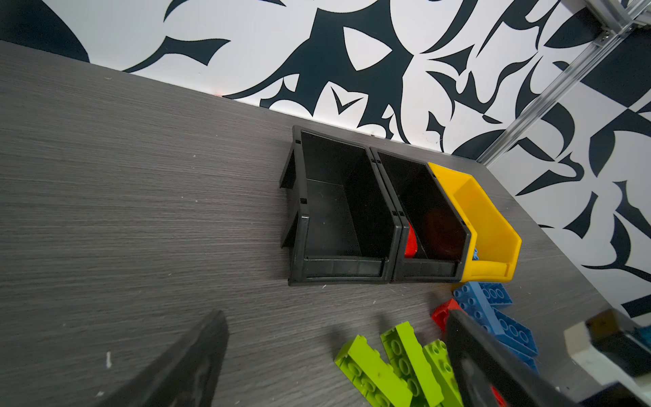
Query: Does the blue studded rectangular plastic brick at 493,290 appear somewhere other than right of the photo's centre?
Result: No.
Query: If the gripper swept sideways toward the blue studded rectangular plastic brick at 493,290, which of its sides, right or left, would the gripper reach first, as seen from the camera?
Result: Left.
